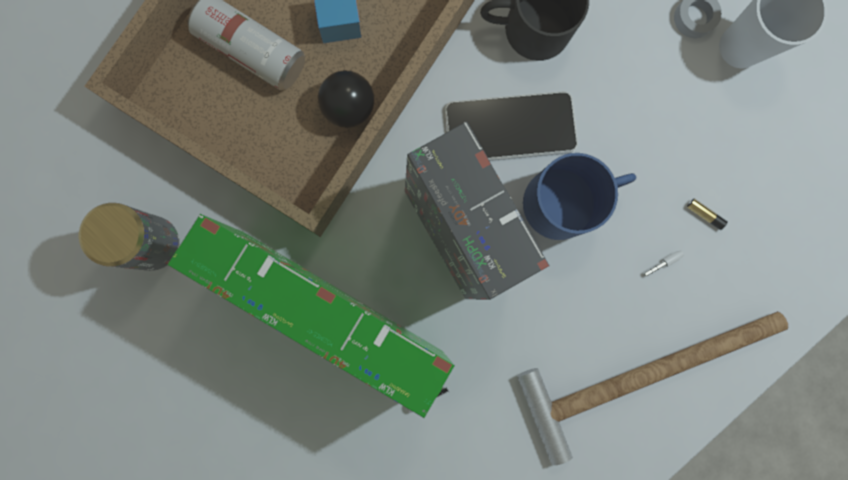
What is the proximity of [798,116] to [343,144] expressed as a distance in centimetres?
57.3

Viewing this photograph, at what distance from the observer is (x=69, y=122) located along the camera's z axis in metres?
0.82

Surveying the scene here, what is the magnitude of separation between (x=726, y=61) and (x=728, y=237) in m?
0.22

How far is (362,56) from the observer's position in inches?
33.02

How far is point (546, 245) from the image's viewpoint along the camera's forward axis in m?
0.83

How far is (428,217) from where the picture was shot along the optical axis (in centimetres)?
72.4

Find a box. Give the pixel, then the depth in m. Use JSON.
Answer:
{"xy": [470, 215], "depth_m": 0.607}

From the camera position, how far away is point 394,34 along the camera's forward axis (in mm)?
843

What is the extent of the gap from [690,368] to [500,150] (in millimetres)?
345

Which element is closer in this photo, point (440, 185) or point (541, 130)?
point (440, 185)

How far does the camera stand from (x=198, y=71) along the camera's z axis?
2.721 feet

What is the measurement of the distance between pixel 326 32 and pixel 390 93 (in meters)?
0.12

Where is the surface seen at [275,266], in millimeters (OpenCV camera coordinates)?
(-140, 25, 638)

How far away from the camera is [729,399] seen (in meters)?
0.82

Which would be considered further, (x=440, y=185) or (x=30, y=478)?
(x=30, y=478)

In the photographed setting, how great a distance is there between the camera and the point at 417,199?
0.73 meters

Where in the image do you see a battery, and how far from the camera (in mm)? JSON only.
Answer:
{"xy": [707, 214], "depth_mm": 828}

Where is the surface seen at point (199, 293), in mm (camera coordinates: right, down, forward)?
(-268, 64, 810)

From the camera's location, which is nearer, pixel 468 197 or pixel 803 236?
pixel 468 197
